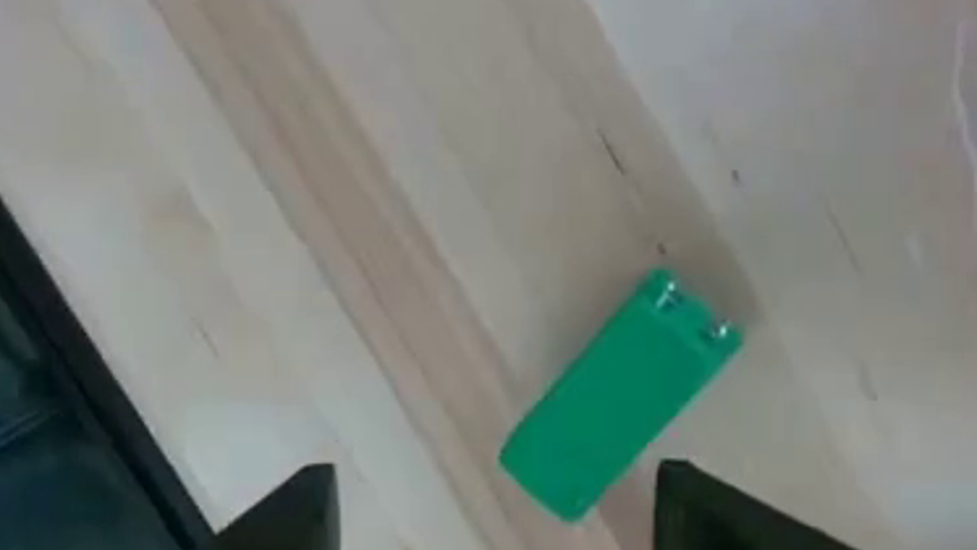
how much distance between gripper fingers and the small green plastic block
~3.6 cm
